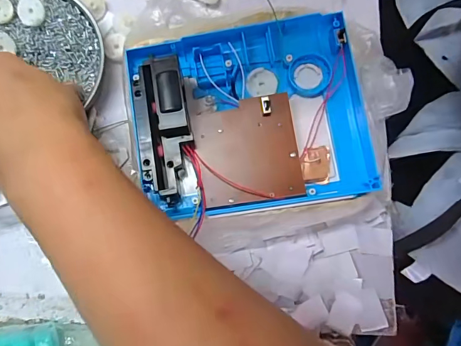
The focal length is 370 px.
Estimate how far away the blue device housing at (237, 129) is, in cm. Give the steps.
Edges: (135, 150), (367, 108)
True size ≈ 16.9 cm
Size in pixels = √((367 - 135)² + (150 - 108)²) = 236 px
Depth = focal length × true size / size in pixels = 370 × 16.9 / 236 = 26.5 cm
